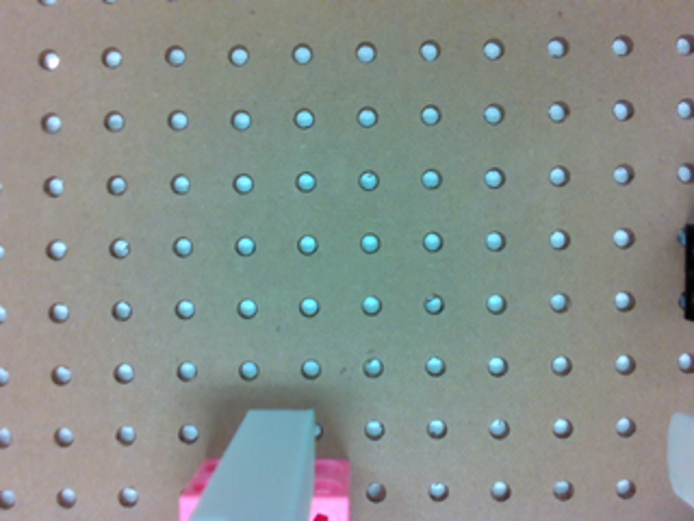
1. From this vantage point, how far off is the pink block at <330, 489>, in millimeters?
238 mm.
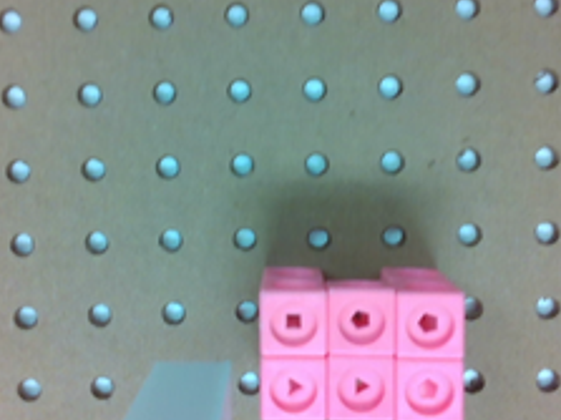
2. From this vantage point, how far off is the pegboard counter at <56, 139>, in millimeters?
259 mm.
